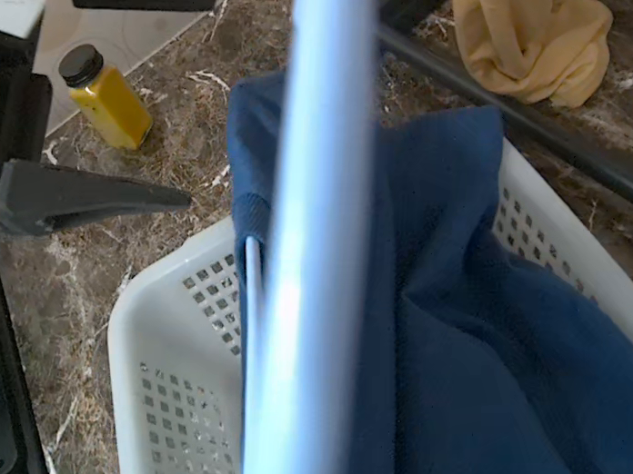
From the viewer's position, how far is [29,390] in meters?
0.507

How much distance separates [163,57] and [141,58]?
0.101 metres

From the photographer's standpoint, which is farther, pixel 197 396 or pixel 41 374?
pixel 41 374

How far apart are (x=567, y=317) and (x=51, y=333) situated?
42.2cm

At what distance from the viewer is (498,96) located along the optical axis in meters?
0.473

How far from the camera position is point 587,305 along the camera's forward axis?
302 mm

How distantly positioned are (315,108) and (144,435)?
0.321 meters

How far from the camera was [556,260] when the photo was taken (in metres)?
0.340

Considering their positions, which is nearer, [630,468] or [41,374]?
[630,468]

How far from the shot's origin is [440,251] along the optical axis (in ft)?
1.036

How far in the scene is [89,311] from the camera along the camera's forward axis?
0.532 metres

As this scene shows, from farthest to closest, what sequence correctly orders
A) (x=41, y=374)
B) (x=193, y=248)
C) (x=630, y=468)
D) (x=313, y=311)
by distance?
(x=41, y=374) > (x=193, y=248) > (x=630, y=468) > (x=313, y=311)

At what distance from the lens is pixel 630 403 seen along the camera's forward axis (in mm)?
278

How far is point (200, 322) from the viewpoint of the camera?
0.417 meters

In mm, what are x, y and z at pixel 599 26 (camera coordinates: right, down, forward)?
(212, -152, 479)

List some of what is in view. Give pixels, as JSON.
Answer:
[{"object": "hanger", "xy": [309, 186]}]

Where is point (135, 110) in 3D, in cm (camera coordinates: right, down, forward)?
(-18.9, -12.3, 59.9)

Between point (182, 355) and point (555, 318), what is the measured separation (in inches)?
9.07
